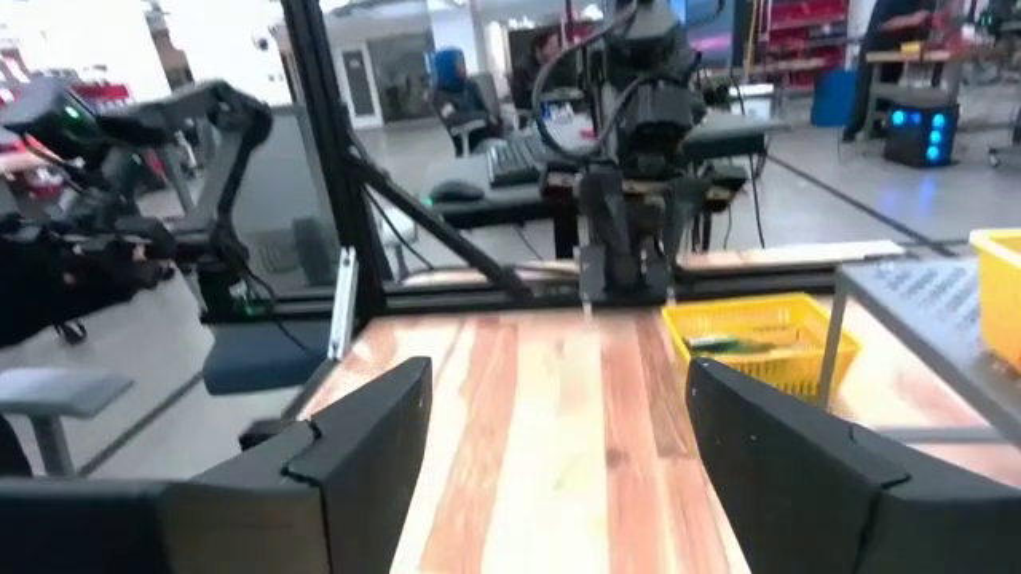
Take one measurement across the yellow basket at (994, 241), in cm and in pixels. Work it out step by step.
Actual size ≈ 6.0 cm
Edge pixels: (995, 230), (995, 353)
Size in the image = 353 - 230 = 123 px
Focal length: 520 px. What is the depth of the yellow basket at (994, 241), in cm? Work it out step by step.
Depth = focal length · actual size / size in the image = 520 · 6.0 / 123 = 25.4 cm
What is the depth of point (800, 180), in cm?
418.6
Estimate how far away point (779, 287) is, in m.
0.66
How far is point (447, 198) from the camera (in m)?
1.05
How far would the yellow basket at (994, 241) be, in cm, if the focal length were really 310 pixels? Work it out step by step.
Depth = focal length · actual size / size in the image = 310 · 6.0 / 123 = 15.1 cm
